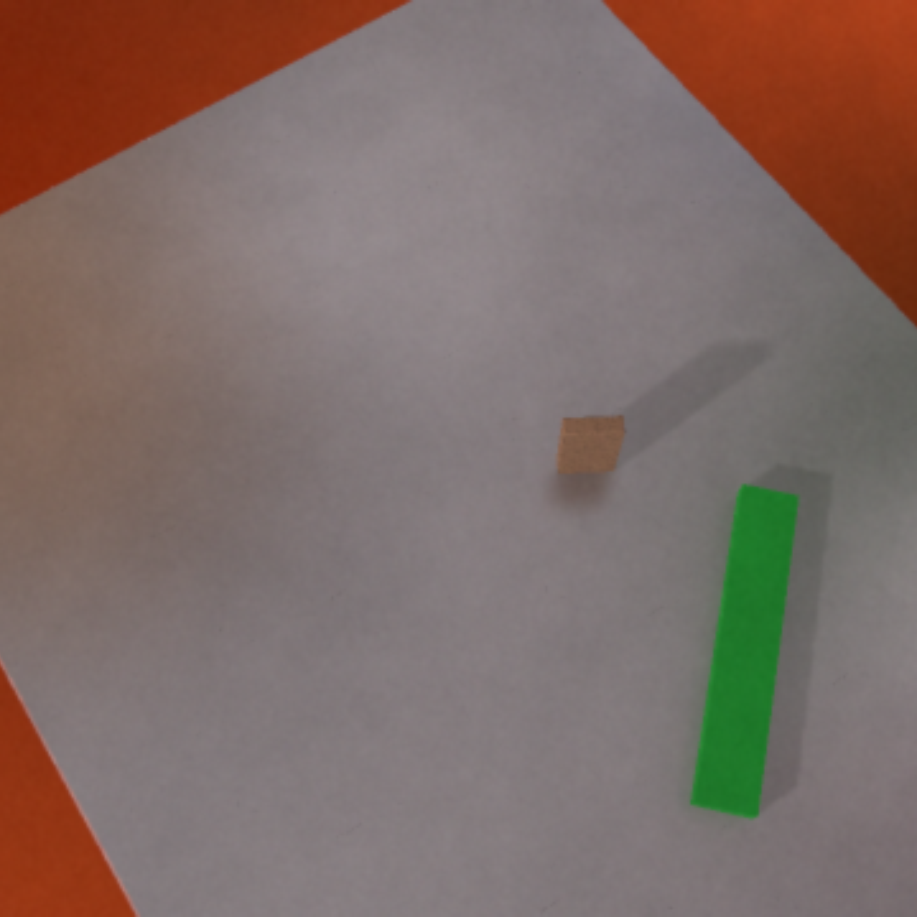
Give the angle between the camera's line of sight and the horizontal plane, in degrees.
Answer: 68
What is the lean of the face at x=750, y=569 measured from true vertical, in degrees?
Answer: 90
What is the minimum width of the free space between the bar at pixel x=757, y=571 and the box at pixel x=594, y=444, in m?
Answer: 0.071
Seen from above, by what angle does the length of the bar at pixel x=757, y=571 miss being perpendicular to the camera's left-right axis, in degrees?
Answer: 17
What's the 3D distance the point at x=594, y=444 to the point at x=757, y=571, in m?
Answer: 0.111
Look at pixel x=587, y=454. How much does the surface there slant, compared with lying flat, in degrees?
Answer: 90
